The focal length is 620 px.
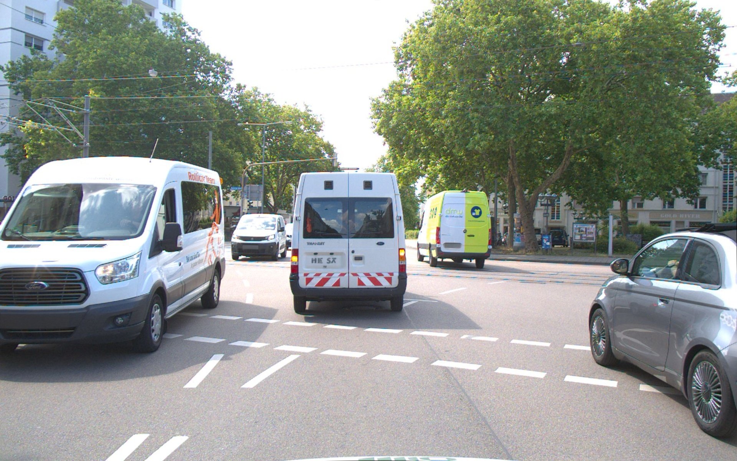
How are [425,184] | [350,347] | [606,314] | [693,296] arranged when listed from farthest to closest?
[425,184] → [350,347] → [606,314] → [693,296]

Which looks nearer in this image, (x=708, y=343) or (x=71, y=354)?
(x=708, y=343)

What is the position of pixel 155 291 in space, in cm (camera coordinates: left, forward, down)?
(267, 757, 75)

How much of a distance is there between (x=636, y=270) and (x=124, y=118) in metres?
57.9

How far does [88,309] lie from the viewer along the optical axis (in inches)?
271

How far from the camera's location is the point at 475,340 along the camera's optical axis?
8.15 metres

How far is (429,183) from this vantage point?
2713 inches

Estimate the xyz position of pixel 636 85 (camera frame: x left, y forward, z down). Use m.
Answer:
(-14.69, 34.77, -7.56)

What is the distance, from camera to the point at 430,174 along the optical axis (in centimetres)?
6421

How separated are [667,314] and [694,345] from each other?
1.81 ft

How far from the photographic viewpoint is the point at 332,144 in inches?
3116

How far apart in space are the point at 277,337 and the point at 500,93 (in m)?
38.1

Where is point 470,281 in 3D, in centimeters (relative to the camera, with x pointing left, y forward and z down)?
(-257, 1669, 139)

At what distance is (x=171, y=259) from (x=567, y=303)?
7649mm

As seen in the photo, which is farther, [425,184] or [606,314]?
[425,184]

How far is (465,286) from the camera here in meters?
15.1

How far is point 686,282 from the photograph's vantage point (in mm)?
5347

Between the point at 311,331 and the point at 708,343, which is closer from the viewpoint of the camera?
the point at 708,343

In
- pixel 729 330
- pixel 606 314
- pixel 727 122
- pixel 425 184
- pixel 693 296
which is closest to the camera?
pixel 729 330

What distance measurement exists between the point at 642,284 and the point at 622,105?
32.5 m

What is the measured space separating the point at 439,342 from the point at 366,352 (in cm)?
115

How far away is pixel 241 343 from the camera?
803 cm

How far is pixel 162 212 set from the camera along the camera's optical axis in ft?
26.9
